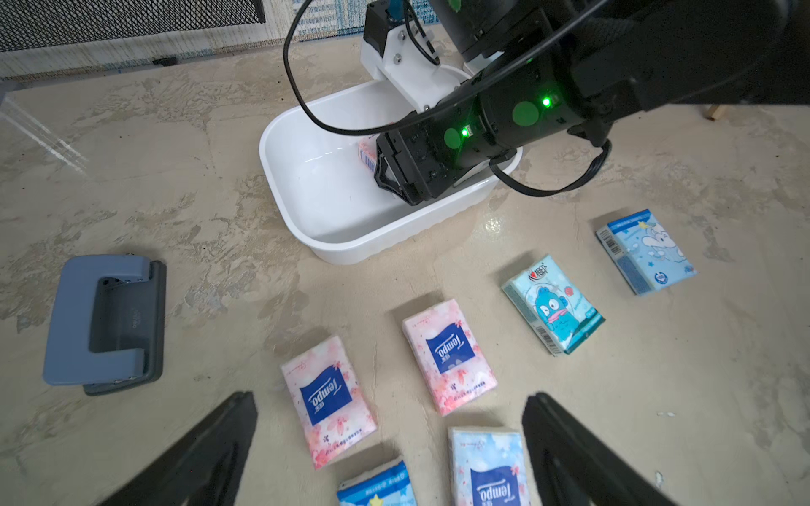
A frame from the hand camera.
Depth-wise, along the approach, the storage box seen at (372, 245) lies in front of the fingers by 158 millimetres.
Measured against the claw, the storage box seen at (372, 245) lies left.
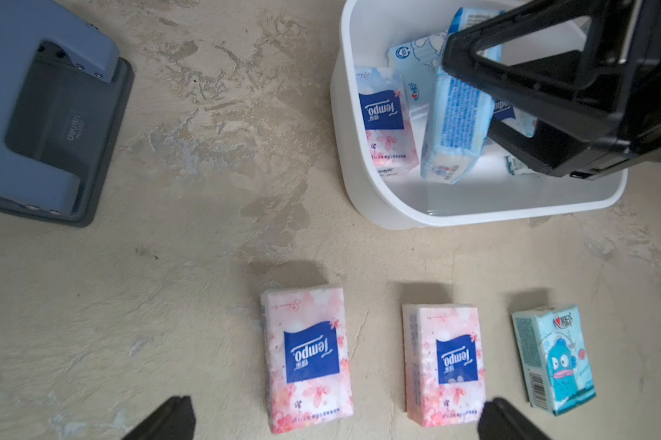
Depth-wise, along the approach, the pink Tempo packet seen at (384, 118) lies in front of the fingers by 175 millimetres.
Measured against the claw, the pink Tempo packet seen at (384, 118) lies right.
